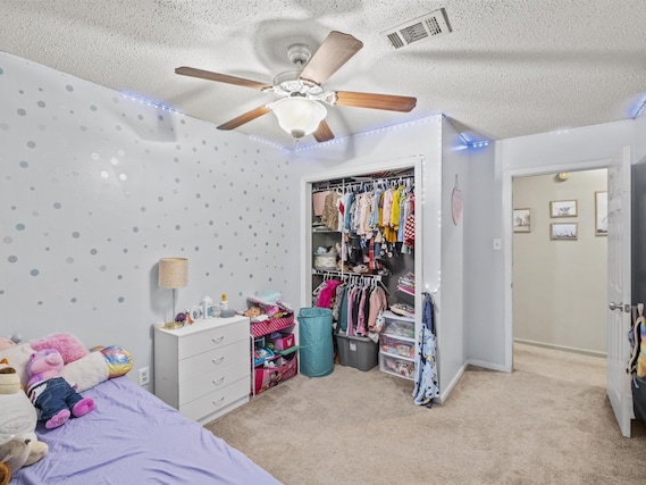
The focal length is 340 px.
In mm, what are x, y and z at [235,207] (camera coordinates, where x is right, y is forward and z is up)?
(-823, 3139, 329)

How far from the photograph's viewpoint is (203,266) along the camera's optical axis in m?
2.87

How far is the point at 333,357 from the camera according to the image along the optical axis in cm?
347

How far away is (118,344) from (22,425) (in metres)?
0.99

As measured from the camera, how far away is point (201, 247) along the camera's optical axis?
112 inches

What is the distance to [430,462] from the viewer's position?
2063 millimetres

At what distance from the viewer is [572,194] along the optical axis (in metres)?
4.12

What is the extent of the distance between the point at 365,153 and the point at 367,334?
5.90 feet

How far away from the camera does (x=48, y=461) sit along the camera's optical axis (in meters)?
1.28

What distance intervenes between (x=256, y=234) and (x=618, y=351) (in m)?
3.04

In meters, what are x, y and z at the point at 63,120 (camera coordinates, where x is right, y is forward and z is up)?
(-1.64, 2.07, 0.76)

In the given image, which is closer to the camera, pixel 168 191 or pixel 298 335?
pixel 168 191

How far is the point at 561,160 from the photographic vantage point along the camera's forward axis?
326cm

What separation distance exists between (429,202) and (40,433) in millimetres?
2844

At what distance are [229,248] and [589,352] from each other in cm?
421

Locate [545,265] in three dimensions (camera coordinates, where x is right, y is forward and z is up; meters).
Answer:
(2.71, 4.26, -0.28)

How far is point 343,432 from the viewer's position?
2.36 meters

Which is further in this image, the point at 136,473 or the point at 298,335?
the point at 298,335

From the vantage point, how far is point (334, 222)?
3.68 meters

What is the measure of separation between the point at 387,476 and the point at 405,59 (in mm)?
2363

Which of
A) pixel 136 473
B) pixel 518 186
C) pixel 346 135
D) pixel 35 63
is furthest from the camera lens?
pixel 518 186

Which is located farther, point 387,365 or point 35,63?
point 387,365

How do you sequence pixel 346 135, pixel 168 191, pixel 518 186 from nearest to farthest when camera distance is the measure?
pixel 168 191 → pixel 346 135 → pixel 518 186
